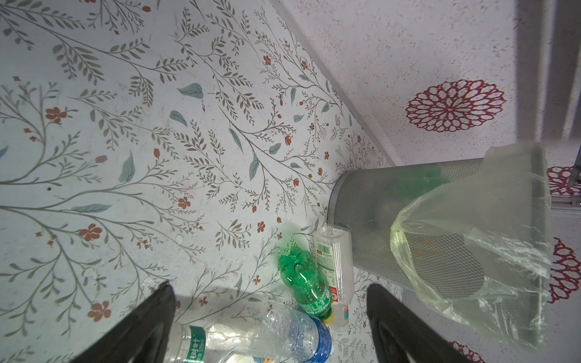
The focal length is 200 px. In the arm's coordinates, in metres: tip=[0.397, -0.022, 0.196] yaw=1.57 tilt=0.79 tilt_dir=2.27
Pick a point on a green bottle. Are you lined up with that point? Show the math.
Green bottle: pixel (301, 276)
Spot straight below the gripper: (171, 226)
Gap right in the picture ≈ 0.177 m
Gap up in the picture ≈ -0.089 m
Picture right, in the arm's axes = (cos(yaw), sin(yaw)) = (cos(1.57), sin(1.57)) = (0.001, 1.000)
Picture up, in the arm's axes = (-sin(yaw), cos(yaw)) = (-1.000, 0.001)
Move = gap right * picture right + gap up * picture up = 0.177 * (0.001, 1.000) + (-0.089) * (-1.000, 0.001) = (0.089, 0.177) m
Goal = tip + move = (0.397, -0.022) + (0.089, 0.177) = (0.486, 0.155) m
Length of the move = sqrt(0.089^2 + 0.177^2) = 0.198 m
Lined up (within 0.02 m)? 0.198 >= 0.02, so no
